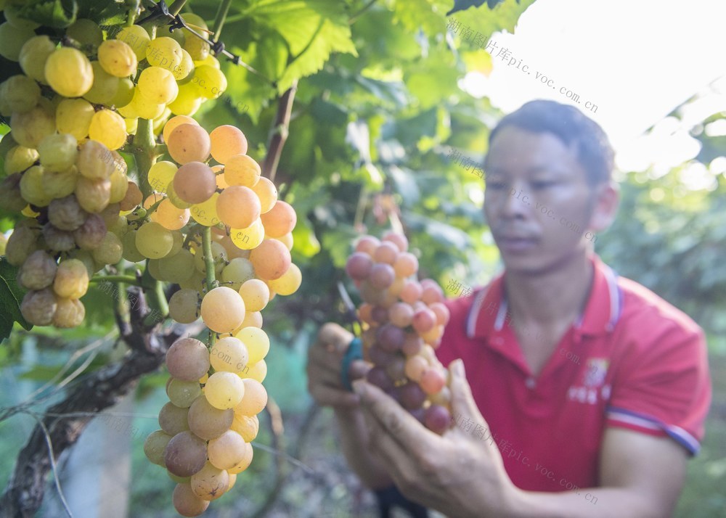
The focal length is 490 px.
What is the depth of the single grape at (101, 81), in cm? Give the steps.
Opposite edges: (97, 61), (88, 100)
Real size ~ 2.8 cm
Size in the image = sqrt((97 - 88)**2 + (100 - 61)**2) = 40 px
Distance from the camera = focal length * real size / size in the image = 490 * 2.8 / 40 = 34.3 cm
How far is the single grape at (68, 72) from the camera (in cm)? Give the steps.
Opposite edges: (68, 47), (68, 98)
Real size ~ 3.2 cm
Size in the image = 98 - 47 = 51 px
Distance from the camera = focal length * real size / size in the image = 490 * 3.2 / 51 = 30.7 cm
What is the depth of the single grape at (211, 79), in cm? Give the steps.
Opposite edges: (191, 81), (227, 81)
Real size ~ 3.0 cm
Size in the image = 227 - 191 = 36 px
Distance from the camera = focal length * real size / size in the image = 490 * 3.0 / 36 = 40.8 cm
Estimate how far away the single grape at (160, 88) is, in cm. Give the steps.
Opposite edges: (136, 85), (177, 85)
Real size ~ 2.9 cm
Size in the image = 177 - 136 = 41 px
Distance from the camera = focal length * real size / size in the image = 490 * 2.9 / 41 = 34.7 cm
